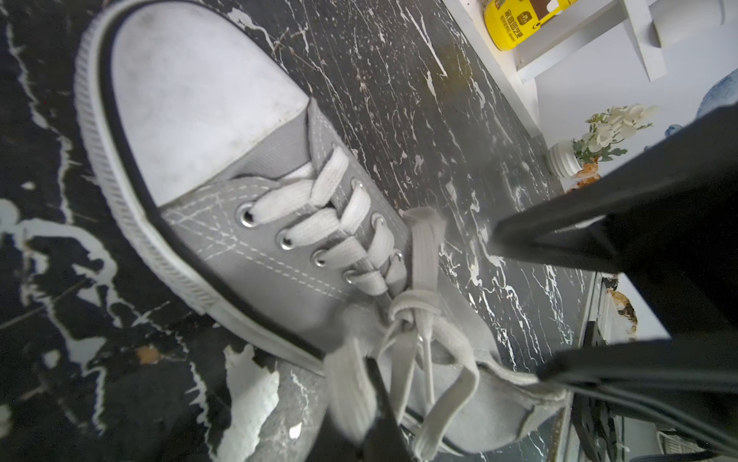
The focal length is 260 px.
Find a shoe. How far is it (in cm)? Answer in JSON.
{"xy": [255, 215], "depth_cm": 8.9}
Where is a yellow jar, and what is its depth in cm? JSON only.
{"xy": [513, 18], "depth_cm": 35.7}
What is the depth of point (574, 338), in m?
0.37
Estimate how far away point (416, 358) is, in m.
0.12
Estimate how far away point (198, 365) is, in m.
0.10
